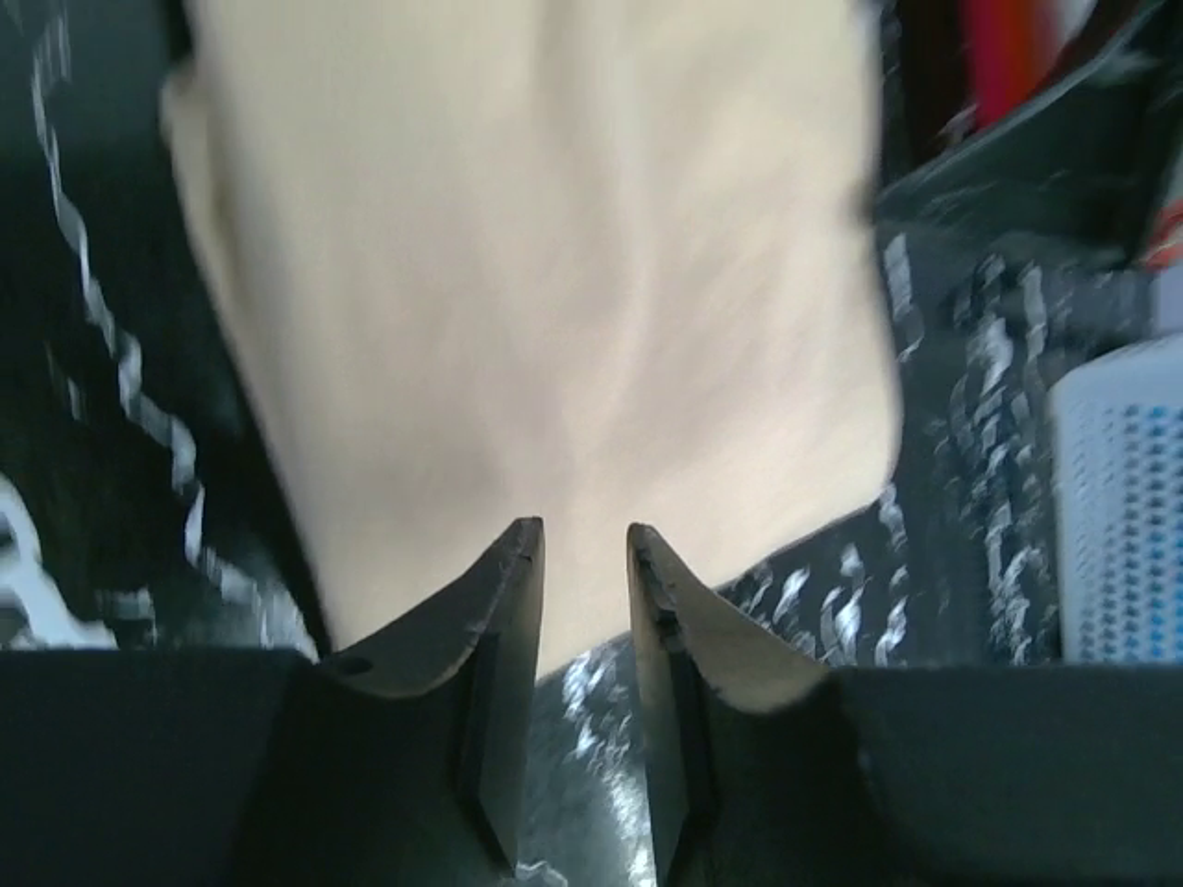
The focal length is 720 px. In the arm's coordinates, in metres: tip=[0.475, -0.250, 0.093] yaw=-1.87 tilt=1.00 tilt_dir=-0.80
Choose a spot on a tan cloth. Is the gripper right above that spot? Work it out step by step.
Tan cloth: pixel (531, 250)
Spot straight below the gripper: (461, 514)
Offset right in the image ≈ 0.017 m
Offset up in the image ≈ 0.072 m
Image right, in the arm's axes = (cos(yaw), sin(yaw)) = (cos(-1.87), sin(-1.87)) = (-0.295, -0.956)
Image up, in the arm's axes = (-sin(yaw), cos(yaw)) = (0.956, -0.295)
Move = offset right · image right + offset up · image up = 0.017 · (-0.295, -0.956) + 0.072 · (0.956, -0.295) = (0.064, -0.037) m
Target = tip + move = (0.475, -0.250) + (0.064, -0.037) = (0.539, -0.287) m
Distance to move = √(0.064² + (-0.037)²) = 0.074 m
Lined up (within 0.02 m)? 0.074 ≥ 0.02, so no
